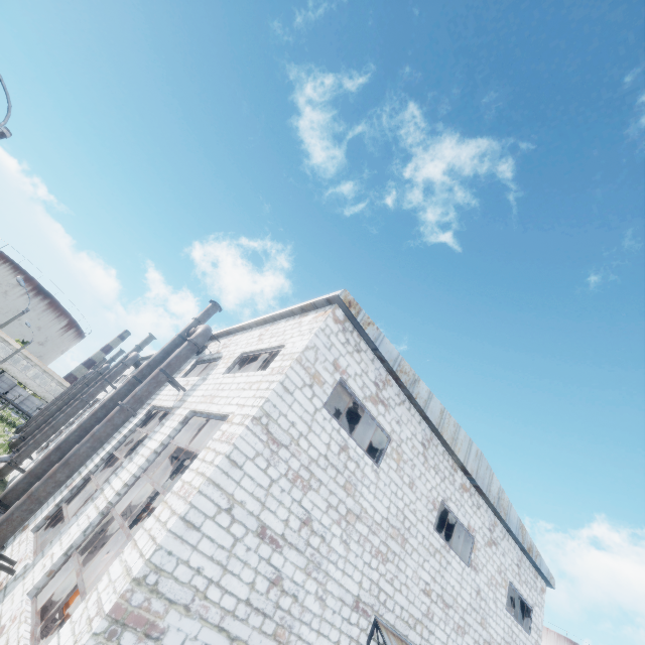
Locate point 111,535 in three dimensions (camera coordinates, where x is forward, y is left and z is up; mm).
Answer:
(8922, 5841, -5897)

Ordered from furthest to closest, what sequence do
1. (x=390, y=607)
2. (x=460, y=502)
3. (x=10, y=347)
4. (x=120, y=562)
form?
(x=10, y=347) → (x=460, y=502) → (x=390, y=607) → (x=120, y=562)

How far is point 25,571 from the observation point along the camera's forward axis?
8281 mm

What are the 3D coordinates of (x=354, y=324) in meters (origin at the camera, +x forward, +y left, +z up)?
(9.80, -0.97, -0.05)

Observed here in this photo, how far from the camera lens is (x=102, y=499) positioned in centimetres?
891

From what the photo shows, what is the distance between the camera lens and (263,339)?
37.0 ft

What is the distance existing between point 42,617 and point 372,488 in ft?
28.5

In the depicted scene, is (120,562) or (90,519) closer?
(120,562)

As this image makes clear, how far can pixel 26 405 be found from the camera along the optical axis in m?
63.8

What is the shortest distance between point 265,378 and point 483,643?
42.6ft

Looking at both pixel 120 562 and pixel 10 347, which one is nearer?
pixel 120 562

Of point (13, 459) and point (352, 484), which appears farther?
point (13, 459)

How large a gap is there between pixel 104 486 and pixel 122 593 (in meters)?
5.43

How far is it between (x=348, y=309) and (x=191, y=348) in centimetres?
683

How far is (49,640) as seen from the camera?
9.24 meters

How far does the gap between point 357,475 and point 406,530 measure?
290 centimetres

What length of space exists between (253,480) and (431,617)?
825cm

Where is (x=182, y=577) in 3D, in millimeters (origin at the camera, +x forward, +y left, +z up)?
(5879, 2544, -4657)

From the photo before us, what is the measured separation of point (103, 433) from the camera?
1042 cm

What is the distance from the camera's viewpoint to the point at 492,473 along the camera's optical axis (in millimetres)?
13625

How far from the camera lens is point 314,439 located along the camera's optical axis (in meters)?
8.28

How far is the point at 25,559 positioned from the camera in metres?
8.91

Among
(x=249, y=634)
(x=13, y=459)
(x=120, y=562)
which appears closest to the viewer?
(x=120, y=562)
